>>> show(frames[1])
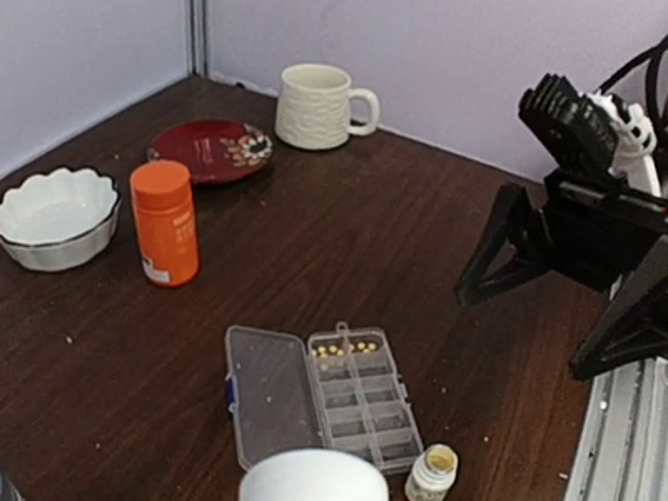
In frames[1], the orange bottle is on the left.
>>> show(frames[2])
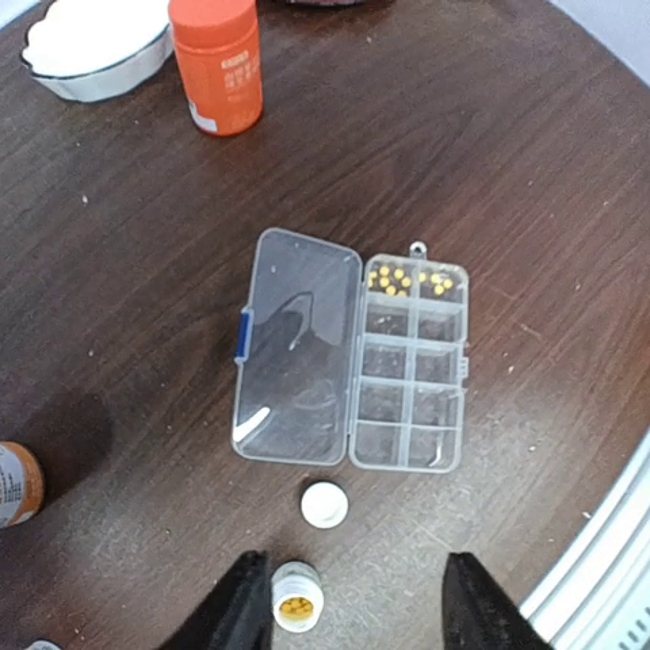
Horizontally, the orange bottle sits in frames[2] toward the left.
